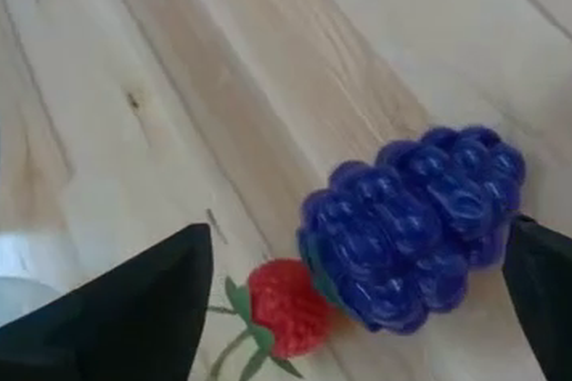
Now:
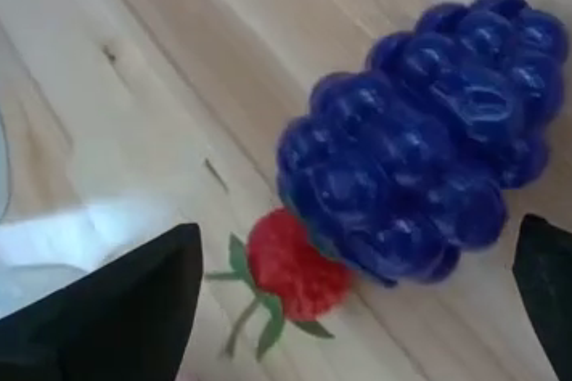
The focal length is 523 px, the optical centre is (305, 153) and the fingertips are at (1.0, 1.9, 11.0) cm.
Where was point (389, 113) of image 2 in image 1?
[398, 198]
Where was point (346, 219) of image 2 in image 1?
[355, 271]
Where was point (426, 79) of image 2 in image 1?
[425, 179]
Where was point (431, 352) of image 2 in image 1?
out of view
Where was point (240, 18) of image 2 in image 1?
[265, 97]
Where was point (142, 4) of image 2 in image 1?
[176, 66]
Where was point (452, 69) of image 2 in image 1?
[445, 176]
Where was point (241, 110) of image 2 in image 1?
[251, 173]
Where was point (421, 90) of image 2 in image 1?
[421, 187]
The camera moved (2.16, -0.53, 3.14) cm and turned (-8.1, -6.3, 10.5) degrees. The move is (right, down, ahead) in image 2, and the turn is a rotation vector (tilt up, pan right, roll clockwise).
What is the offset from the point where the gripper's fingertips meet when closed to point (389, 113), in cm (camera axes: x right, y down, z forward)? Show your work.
Same point in image 1: (398, 198)
Lens distortion: small
With the camera's turn undone = (398, 198) rotated by (8.1, 6.3, -10.5) degrees = (459, 101)
Shift in x = 459 - 389 = 70 px
Pixels from centre = 459 - 305 = 154 px
Depth = (focal length × move right - pixels from centre × move ahead) / shift = (523 × 2.16 - 154 × 3.14) / 70 = (1129.68 - 483.56) / 70 = 646.12 / 70 = 9.2 cm
Right of the camera = (x - centre x) × depth / focal length = (389 - 305) × 9.2 / 523 = 1.5 cm
Down from the camera = (y - centre y) × depth / focal length = (113 - 153) × 9.2 / 523 = -0.7 cm
Offset = (right, down, depth) - fingertips = (1.5, -0.7, 9.2) - (1.0, 1.9, 11.0) = (0.5, -2.6, -1.8) cm
If I closed now, would that point be between the fingertips? no
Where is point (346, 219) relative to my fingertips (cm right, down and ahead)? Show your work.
Same point in image 1: (355, 271)
Lens distortion: small
With the camera's turn undone = (355, 271) rotated by (8.1, 6.3, -10.5) degrees = (426, 181)
Shift in x = 426 - 346 = 80 px
Pixels from centre = 426 - 305 = 121 px
Depth = (focal length × move right - pixels from centre × move ahead) / shift = (523 × 2.16 - 121 × 3.14) / 80 = (1129.68 - 379.94) / 80 = 749.74 / 80 = 9.4 cm
Right of the camera = (x - centre x) × depth / focal length = (346 - 305) × 9.4 / 523 = 0.7 cm
Down from the camera = (y - centre y) × depth / focal length = (219 - 153) × 9.4 / 523 = 1.2 cm
Offset = (right, down, depth) - fingertips = (0.7, 1.2, 9.4) - (1.0, 1.9, 11.0) = (-0.3, -0.7, -1.6) cm
If I closed now, would that point be between the fingertips? maybe
